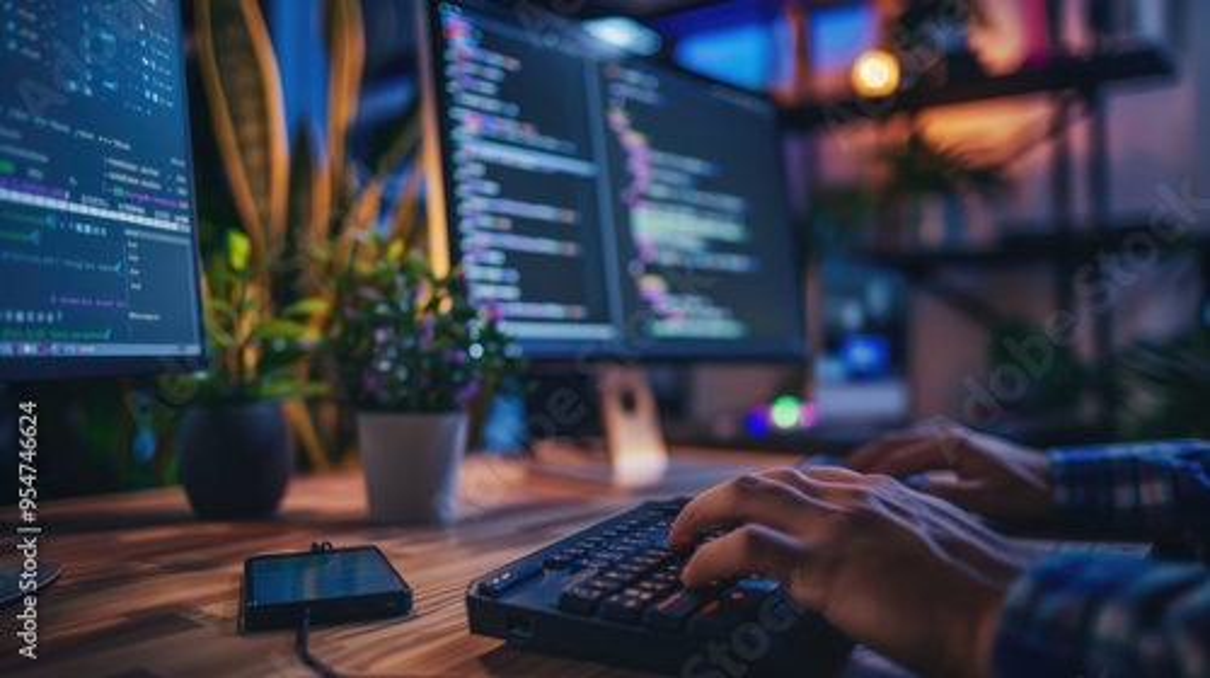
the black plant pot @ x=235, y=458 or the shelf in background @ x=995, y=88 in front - The black plant pot
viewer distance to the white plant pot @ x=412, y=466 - 1.156 m
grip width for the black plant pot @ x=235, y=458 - 0.101 m
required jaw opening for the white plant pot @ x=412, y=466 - 0.096 m
